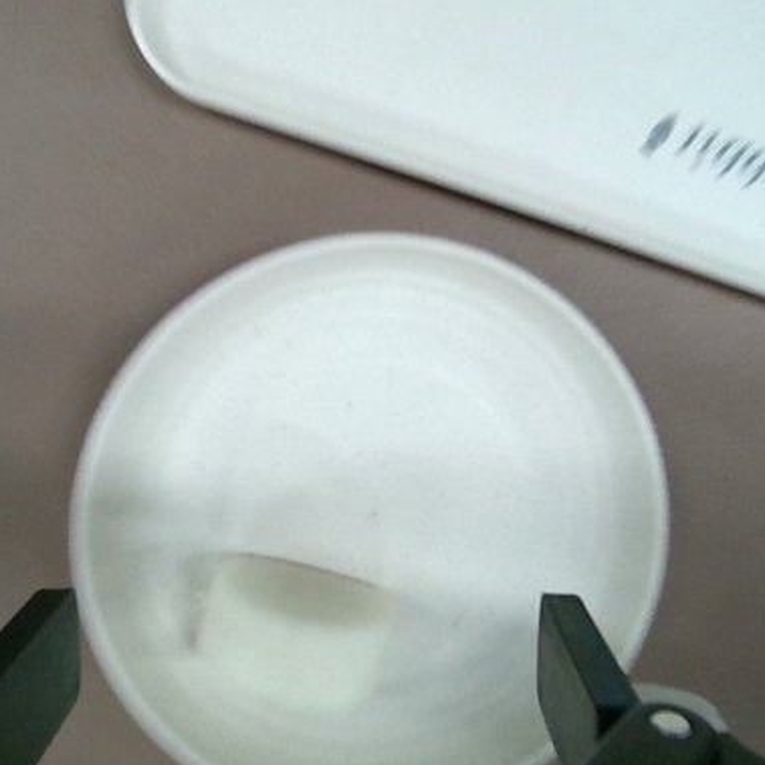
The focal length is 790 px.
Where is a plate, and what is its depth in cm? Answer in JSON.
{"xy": [374, 374], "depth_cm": 28.0}
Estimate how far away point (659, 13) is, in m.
0.281
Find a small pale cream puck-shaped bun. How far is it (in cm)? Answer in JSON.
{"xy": [291, 618], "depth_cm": 27.8}
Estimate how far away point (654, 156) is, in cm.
28.4
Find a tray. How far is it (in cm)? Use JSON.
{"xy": [515, 35], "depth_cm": 27.6}
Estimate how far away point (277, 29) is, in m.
0.268
